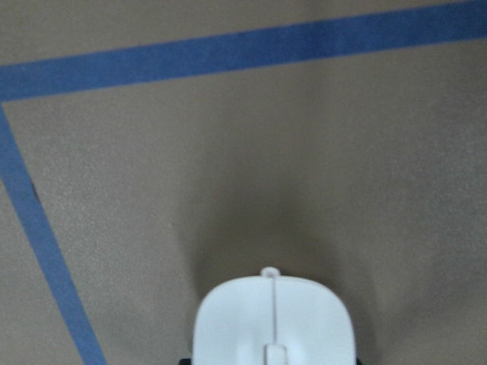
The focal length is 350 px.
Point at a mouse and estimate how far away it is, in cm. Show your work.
Location: (268, 318)
Opposite edges: (196, 315), (349, 315)
Size in the image = 349 - 196 = 153 px
Real size ~ 5.3 cm
Distance = focal length * real size / size in the image = 350 * 5.3 / 153 = 12.1 cm
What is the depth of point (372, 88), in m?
0.108
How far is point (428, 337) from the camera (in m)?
0.153
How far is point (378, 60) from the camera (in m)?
0.105
